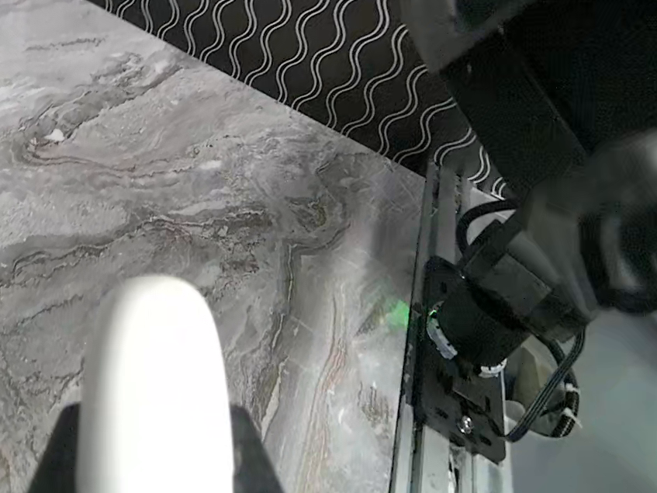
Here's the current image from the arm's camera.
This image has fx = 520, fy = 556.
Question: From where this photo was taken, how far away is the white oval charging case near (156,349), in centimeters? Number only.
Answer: 8.1

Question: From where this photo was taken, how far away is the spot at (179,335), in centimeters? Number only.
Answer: 8.4

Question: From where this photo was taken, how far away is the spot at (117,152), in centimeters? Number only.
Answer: 52.7

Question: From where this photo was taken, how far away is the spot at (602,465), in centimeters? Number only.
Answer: 57.0

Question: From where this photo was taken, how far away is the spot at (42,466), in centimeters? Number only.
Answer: 8.0

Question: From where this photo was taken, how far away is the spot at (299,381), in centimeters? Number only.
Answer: 46.4

